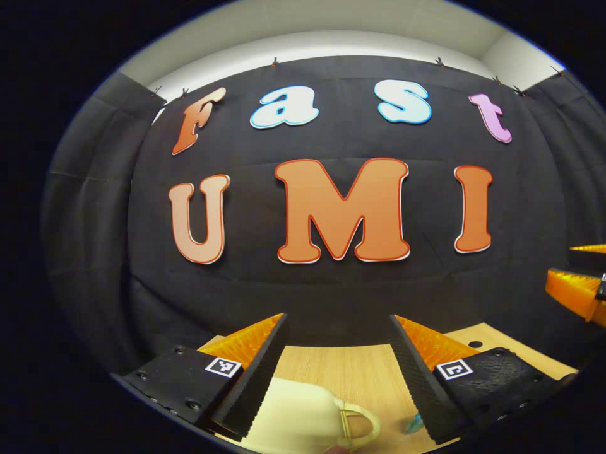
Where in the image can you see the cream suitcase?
(297, 416)

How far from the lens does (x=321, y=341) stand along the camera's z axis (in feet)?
2.056

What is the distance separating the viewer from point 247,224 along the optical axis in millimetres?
639

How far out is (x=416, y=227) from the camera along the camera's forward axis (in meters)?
0.504

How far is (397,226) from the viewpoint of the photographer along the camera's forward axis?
20.07 inches

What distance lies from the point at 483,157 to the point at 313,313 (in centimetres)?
83.7

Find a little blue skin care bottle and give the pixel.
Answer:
[412,424]

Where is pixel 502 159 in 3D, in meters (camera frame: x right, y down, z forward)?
(0.672, -0.281, 0.400)

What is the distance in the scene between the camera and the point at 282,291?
2.094ft

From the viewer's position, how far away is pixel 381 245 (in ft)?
1.730

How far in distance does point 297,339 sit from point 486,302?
2.436 ft

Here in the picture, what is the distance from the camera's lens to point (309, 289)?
24.16 inches

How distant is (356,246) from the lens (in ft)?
1.785

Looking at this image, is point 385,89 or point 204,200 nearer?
point 385,89

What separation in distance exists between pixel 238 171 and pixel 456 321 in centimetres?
98.4

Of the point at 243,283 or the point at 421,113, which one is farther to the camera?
the point at 243,283

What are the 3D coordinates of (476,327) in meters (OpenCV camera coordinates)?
(0.668, 0.469, 0.481)

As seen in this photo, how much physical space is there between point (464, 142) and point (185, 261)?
43.99 inches
